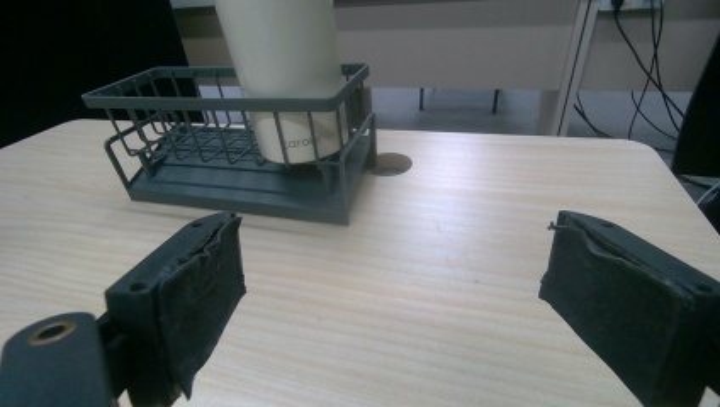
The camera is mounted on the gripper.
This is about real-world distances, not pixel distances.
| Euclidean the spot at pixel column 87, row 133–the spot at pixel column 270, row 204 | 15.9 inches |
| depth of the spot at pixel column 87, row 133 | 21.0 inches |
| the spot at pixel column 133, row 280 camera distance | 2.5 inches |
